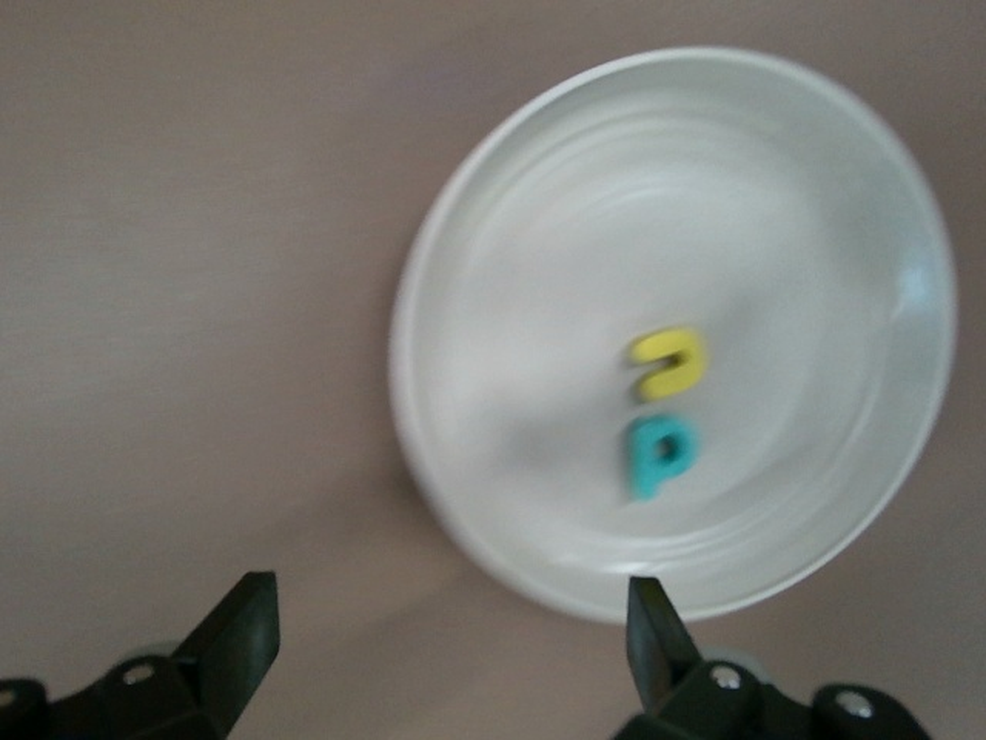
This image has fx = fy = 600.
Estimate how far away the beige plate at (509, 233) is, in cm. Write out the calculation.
Physical size ≈ 20.0 cm
Edges: (391, 340), (954, 329)
Size in pixels = sqrt((954 - 391)^2 + (340 - 329)^2) = 563 px
Distance = focal length * physical size / size in pixels = 600 * 20.0 / 563 = 21.3 cm
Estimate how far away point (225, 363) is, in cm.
21.4
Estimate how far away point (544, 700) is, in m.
0.25
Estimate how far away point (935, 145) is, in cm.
22.2
